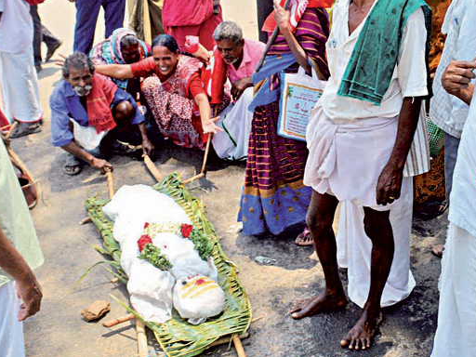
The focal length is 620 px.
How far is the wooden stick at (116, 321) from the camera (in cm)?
328.7
